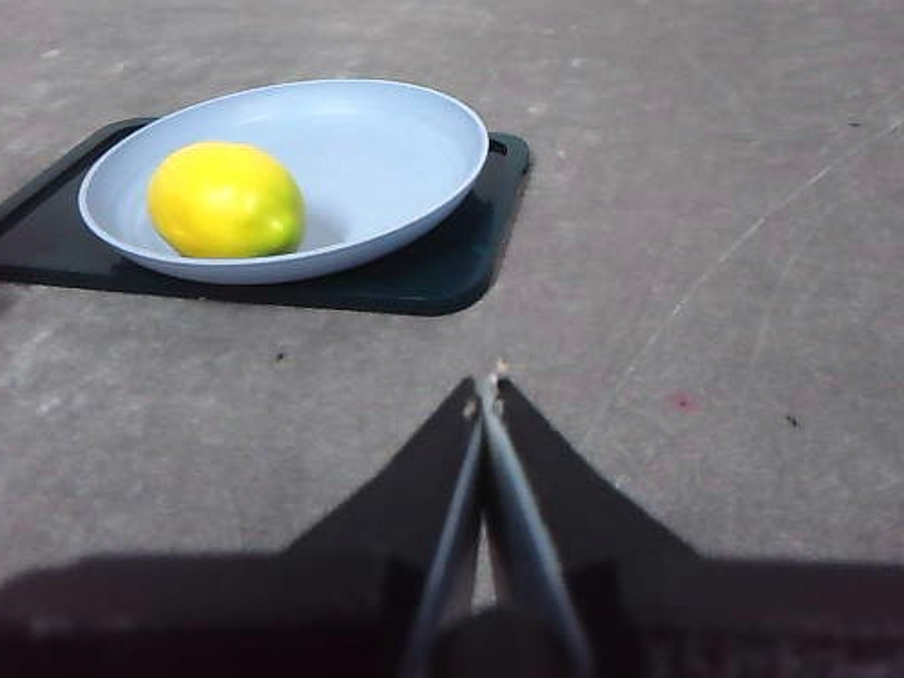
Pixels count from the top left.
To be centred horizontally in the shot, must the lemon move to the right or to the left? right
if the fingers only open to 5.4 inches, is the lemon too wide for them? nope
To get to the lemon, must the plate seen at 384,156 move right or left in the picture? left
